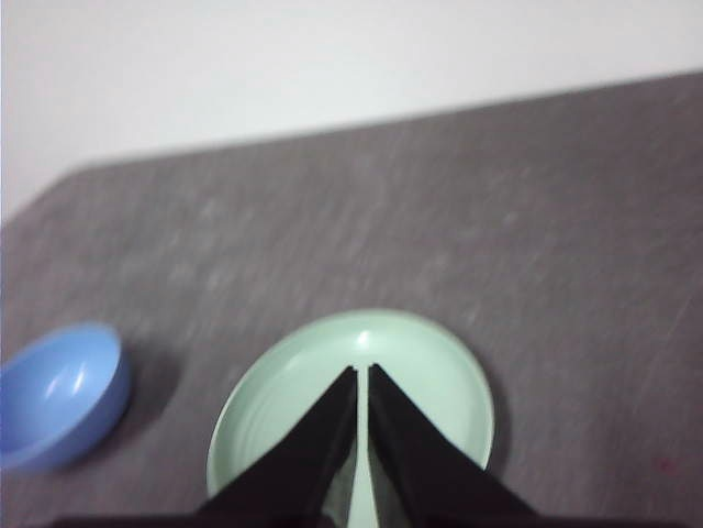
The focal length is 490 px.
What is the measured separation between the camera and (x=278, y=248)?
22.76 inches

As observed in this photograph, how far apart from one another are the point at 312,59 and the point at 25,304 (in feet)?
1.674

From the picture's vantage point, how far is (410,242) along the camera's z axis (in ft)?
1.706

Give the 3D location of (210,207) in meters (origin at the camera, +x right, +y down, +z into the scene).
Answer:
(-0.212, -0.078, 0.701)

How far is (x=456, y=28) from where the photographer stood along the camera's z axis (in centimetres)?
66.1

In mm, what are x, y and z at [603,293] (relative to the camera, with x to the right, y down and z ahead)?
(197, 25, 403)

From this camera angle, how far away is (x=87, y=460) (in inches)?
16.30

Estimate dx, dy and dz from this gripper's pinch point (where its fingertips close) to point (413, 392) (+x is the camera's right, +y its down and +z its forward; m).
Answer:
(0.039, 0.069, 0.252)

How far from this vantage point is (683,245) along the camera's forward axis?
41.7 centimetres

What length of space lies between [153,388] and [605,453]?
373mm

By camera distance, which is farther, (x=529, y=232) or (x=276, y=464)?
(x=529, y=232)

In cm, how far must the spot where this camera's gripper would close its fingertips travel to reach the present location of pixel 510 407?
25.8

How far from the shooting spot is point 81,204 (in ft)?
2.751

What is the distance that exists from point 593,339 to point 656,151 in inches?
10.66

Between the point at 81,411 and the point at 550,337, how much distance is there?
1.362ft

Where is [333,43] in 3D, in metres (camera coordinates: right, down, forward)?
(-0.038, -0.313, 0.710)

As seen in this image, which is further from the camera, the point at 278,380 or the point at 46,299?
the point at 46,299

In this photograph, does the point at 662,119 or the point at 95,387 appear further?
the point at 662,119

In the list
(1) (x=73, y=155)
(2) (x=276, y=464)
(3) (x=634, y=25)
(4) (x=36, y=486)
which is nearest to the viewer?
(2) (x=276, y=464)

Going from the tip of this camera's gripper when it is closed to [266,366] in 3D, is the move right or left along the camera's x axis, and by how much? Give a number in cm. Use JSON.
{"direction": "left", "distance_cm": 7.8}

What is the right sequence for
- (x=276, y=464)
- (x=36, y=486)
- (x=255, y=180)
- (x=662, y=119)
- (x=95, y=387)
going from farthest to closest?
(x=255, y=180), (x=662, y=119), (x=95, y=387), (x=36, y=486), (x=276, y=464)

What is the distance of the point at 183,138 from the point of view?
2.887ft

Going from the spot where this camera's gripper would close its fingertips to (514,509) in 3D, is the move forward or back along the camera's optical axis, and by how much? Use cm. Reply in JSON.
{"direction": "back", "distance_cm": 5.6}

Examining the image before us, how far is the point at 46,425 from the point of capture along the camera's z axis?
444 millimetres

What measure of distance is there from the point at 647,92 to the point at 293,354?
0.545 metres

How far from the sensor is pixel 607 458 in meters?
0.306

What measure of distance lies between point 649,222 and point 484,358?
207 mm
